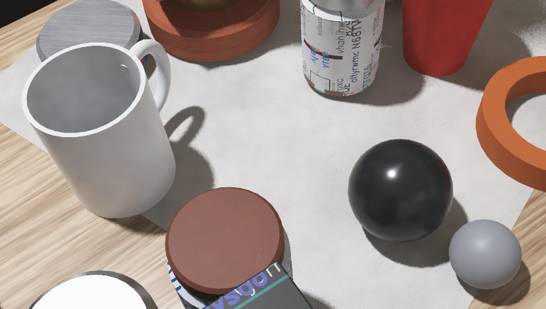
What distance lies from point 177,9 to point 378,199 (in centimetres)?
24.5

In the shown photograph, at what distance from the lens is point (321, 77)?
47.5cm

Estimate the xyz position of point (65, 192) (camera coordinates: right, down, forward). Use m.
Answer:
(-0.152, 0.028, 0.460)

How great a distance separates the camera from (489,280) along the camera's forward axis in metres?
0.37

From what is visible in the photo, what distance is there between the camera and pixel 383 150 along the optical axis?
0.39 meters

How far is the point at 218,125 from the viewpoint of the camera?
0.48 meters

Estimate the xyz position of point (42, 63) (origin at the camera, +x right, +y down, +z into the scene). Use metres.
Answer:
(-0.147, -0.058, 0.399)

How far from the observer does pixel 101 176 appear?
1.309ft

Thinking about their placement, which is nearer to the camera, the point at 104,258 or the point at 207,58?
the point at 104,258

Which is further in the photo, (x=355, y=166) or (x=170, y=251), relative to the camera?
(x=355, y=166)

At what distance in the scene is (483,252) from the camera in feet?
1.21

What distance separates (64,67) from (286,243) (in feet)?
0.66

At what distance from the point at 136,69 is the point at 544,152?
27.9 centimetres

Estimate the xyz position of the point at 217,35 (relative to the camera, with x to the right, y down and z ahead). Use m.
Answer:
(-0.044, -0.095, 0.496)

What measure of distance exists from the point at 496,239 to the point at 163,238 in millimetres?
218

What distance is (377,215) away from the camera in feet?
1.24

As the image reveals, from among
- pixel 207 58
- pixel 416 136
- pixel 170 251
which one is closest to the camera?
pixel 170 251

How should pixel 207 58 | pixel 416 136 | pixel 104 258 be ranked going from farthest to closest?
1. pixel 207 58
2. pixel 416 136
3. pixel 104 258

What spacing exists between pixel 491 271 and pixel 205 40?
27.6cm

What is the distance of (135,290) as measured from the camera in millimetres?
281

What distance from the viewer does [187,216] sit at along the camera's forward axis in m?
0.31

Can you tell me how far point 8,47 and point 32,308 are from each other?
1.120 feet
